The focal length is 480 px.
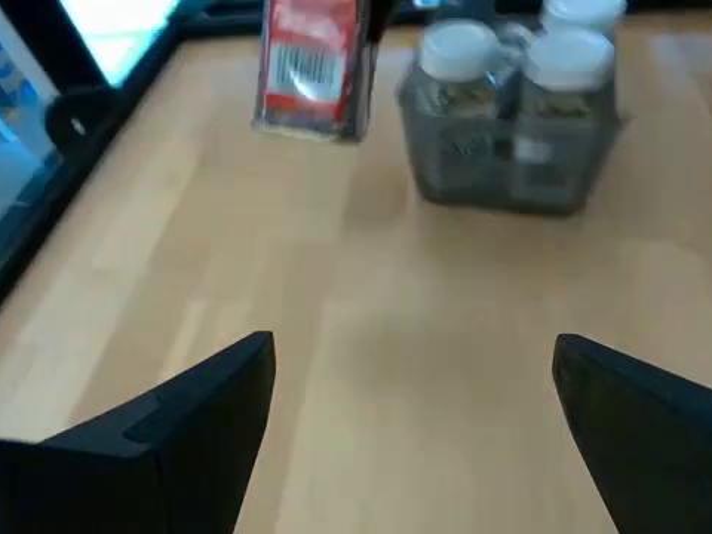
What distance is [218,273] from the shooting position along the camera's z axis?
0.34 meters

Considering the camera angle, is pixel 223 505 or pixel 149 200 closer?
pixel 223 505

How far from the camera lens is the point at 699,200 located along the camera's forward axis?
1.071 ft

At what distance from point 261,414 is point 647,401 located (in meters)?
0.07

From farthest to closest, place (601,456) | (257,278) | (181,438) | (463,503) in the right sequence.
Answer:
(257,278)
(463,503)
(601,456)
(181,438)

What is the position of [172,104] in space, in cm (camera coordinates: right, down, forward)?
(-18.8, -16.6, 49.1)

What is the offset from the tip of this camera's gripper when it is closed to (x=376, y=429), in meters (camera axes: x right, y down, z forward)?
(0.000, 0.067, 0.149)

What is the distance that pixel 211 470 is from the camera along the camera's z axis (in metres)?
0.07

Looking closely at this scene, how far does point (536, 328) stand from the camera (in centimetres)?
28.3

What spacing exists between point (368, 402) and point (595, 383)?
192mm

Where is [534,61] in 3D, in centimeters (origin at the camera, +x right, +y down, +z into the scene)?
(9.7, -11.2, 26.1)

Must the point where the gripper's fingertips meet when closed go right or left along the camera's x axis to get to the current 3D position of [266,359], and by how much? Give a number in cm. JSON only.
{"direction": "left", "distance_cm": 2.9}

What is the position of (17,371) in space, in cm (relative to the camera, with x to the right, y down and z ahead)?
(-22.2, 6.8, 31.1)

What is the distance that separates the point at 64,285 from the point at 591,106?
37.2cm

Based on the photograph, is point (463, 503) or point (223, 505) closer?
point (223, 505)

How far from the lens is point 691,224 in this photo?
12.40 inches

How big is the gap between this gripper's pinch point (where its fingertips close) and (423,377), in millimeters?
171

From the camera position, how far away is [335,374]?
281mm

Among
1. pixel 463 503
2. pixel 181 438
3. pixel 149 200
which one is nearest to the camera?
pixel 181 438

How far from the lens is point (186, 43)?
57.3 centimetres

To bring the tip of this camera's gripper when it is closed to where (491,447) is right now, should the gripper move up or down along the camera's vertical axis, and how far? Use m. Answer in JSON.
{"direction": "down", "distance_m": 0.072}

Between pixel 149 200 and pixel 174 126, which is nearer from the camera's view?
pixel 149 200

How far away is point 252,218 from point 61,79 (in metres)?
1.10

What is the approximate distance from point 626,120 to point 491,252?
16.3 cm

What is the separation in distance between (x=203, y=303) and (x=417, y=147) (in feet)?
0.59

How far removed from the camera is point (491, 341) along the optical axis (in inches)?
11.09

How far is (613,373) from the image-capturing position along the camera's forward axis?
8.2 centimetres
